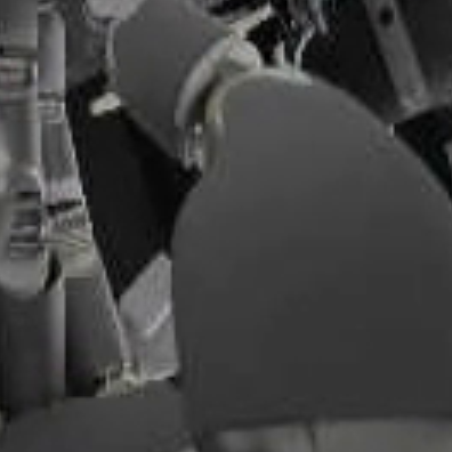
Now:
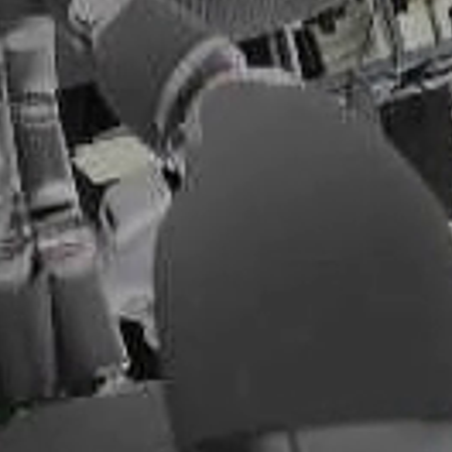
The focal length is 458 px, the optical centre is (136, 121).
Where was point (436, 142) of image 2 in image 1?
[450, 2]
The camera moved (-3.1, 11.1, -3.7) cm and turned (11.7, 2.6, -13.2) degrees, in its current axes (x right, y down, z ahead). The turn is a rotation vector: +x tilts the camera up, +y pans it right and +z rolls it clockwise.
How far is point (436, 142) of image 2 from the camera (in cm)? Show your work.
Match in image 1: (450, 2)
Lens distortion: too large to triangulate
Depth by eye ~ 112.5 cm
